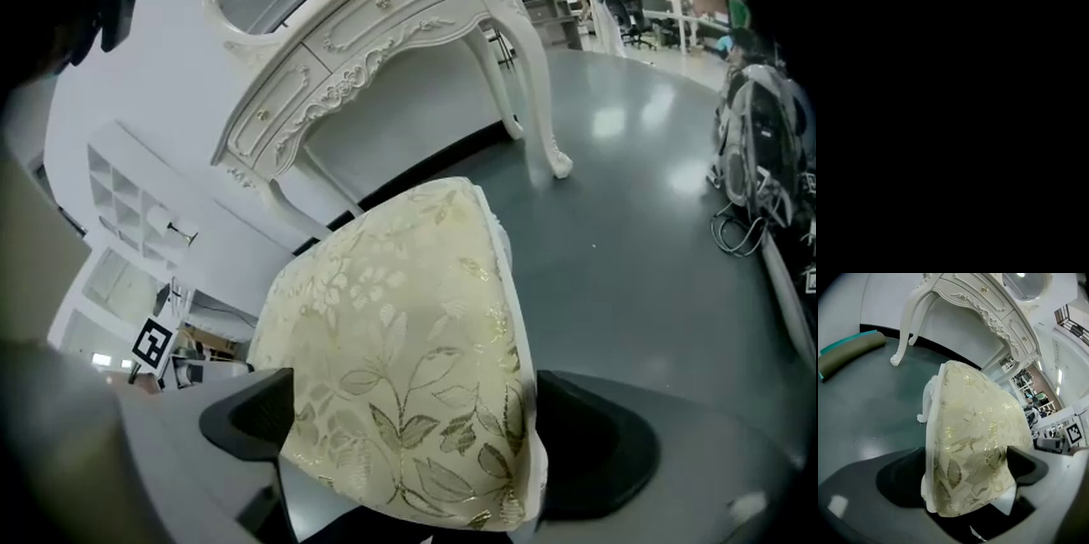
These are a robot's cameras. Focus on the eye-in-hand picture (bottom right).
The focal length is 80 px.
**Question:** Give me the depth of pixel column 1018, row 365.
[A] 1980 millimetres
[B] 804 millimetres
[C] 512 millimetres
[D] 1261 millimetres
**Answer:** C

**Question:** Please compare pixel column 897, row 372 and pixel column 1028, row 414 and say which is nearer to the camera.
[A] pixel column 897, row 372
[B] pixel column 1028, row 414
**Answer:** A

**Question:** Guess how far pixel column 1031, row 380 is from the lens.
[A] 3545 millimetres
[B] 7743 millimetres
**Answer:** A

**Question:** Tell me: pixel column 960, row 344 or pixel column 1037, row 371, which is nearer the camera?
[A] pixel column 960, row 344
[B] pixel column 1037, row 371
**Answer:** A

